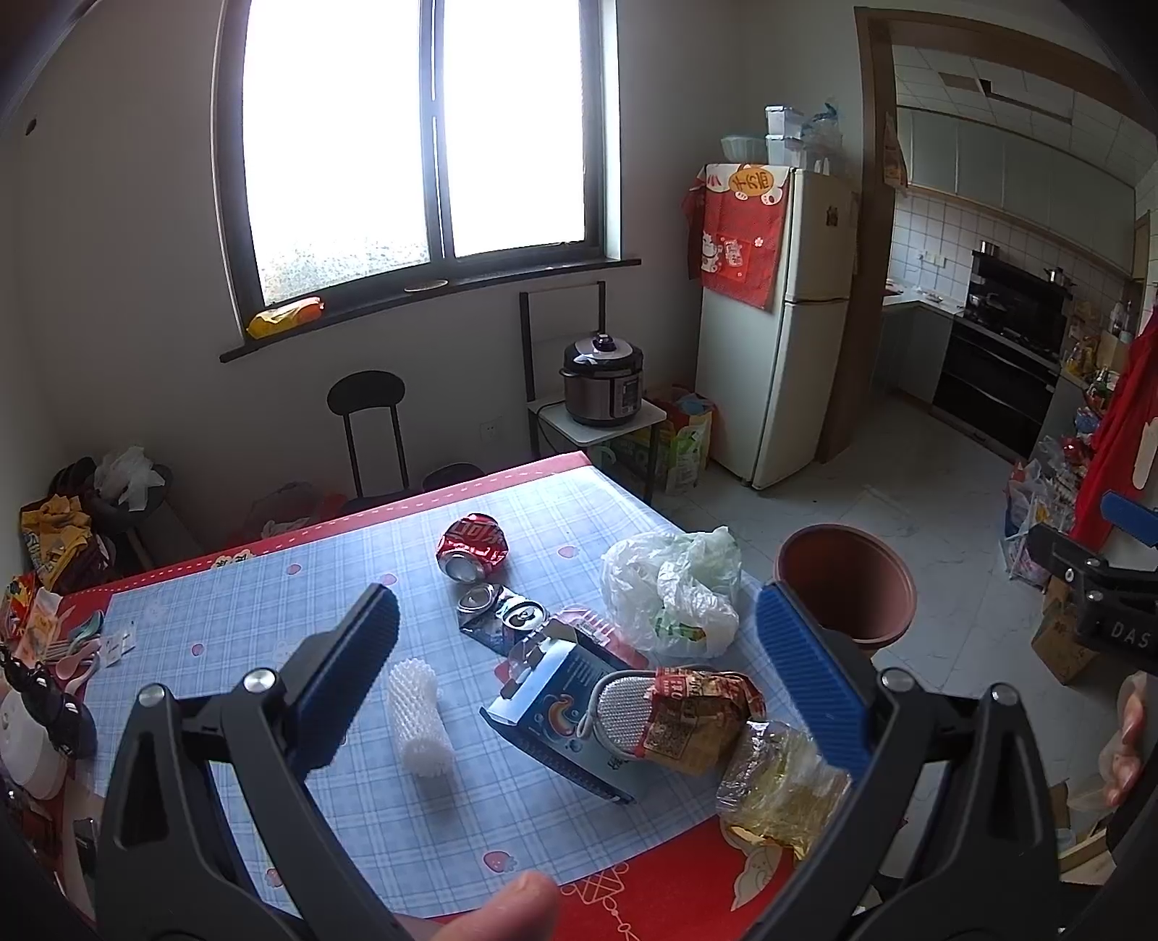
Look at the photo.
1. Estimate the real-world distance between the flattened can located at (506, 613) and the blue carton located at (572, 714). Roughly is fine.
7 in
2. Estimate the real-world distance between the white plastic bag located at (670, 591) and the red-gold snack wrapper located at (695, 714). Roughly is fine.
6 in
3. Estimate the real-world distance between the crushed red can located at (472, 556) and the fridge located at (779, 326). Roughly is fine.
56 in
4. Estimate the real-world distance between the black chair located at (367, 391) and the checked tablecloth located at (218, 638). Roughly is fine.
34 in
